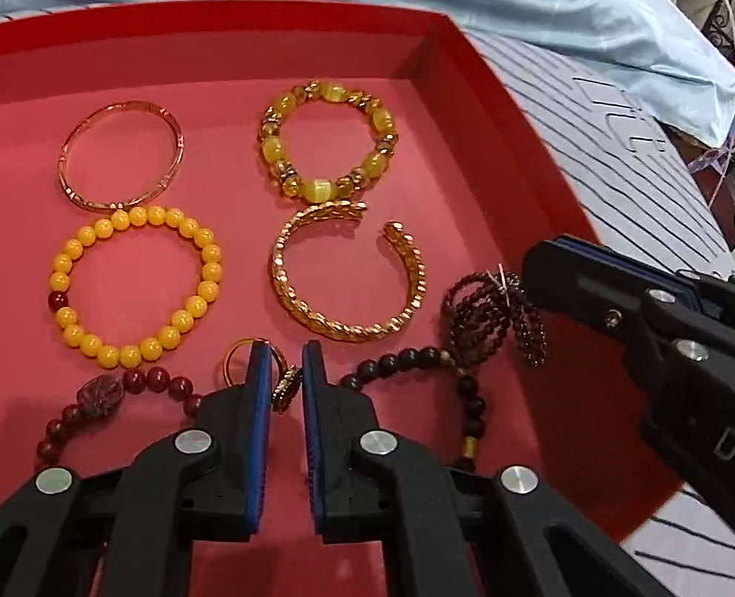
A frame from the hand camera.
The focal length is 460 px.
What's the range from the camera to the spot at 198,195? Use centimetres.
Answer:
16.9
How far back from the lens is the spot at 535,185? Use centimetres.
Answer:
17.9
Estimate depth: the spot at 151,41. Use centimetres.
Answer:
16.2
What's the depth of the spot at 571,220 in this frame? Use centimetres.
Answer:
16.5
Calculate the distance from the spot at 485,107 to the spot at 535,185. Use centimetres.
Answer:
4.6
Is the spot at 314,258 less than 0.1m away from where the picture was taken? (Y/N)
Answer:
N.
